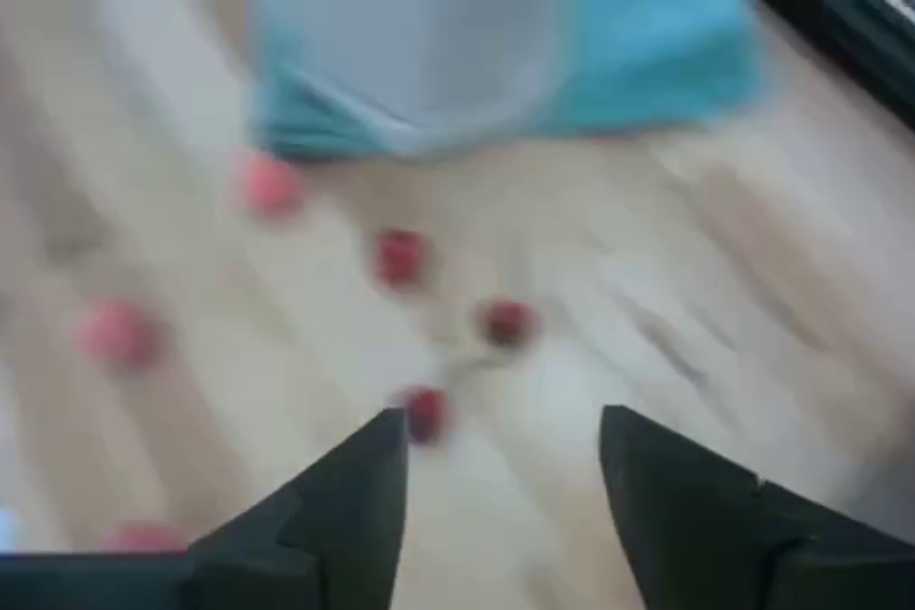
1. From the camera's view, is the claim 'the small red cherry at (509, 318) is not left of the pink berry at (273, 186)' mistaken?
No
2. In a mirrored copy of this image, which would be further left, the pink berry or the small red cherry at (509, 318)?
The small red cherry
